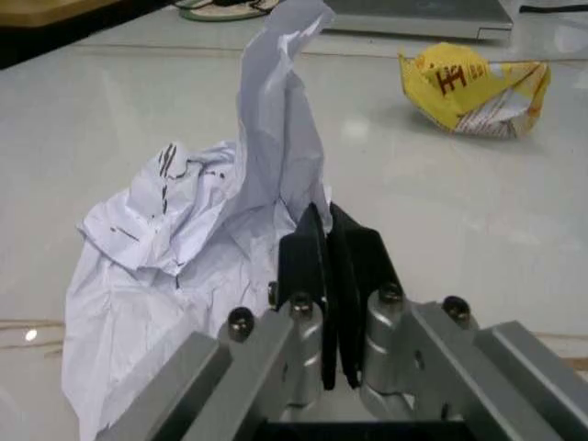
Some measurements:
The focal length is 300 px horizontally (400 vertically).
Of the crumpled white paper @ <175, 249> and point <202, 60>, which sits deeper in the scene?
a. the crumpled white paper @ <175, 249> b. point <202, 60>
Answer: b
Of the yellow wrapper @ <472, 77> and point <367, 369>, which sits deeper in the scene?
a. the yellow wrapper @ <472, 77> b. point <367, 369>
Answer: a
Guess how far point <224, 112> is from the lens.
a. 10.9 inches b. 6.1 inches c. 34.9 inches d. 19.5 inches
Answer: a
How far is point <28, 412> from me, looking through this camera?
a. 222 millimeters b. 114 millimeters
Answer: b
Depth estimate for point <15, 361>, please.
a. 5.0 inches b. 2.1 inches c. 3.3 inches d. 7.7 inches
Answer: a
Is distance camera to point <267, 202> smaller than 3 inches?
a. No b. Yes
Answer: a
